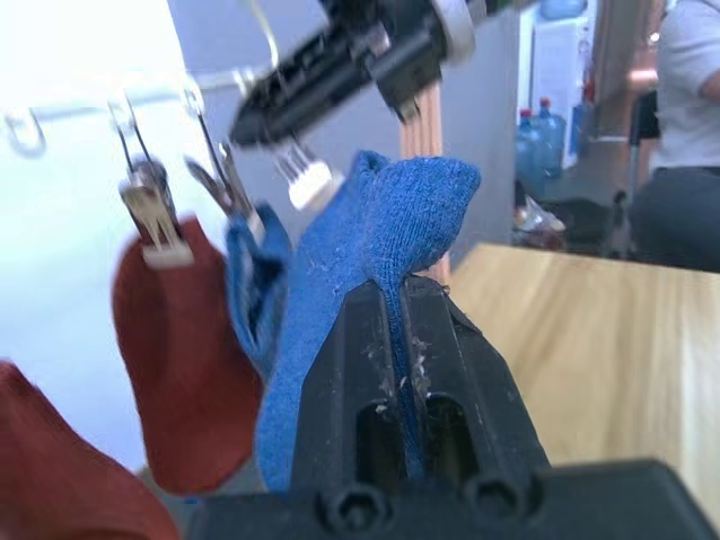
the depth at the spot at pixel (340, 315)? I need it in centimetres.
8.4
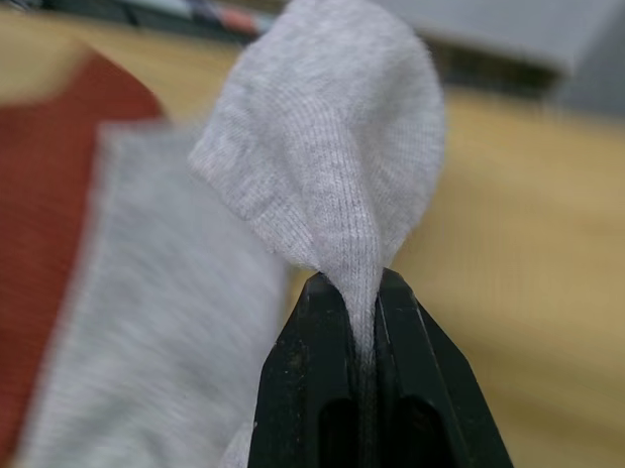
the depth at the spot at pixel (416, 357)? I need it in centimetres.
6.3
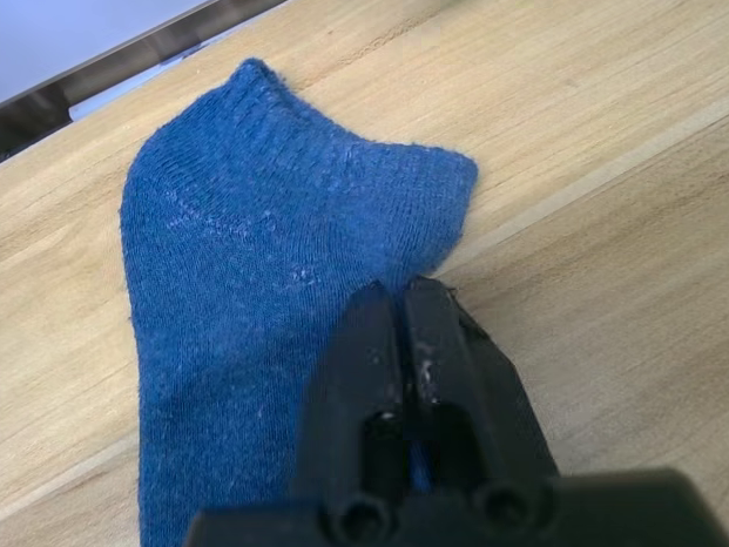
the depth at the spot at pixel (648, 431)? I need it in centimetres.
9.8
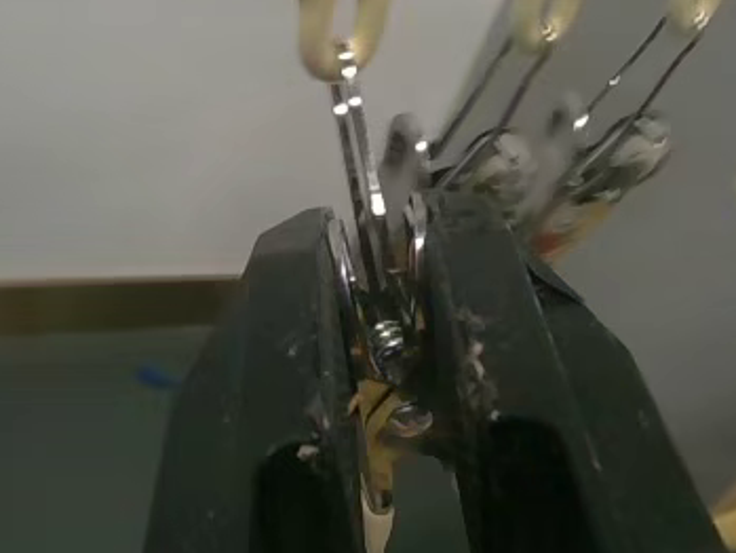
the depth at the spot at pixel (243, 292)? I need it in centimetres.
8.3
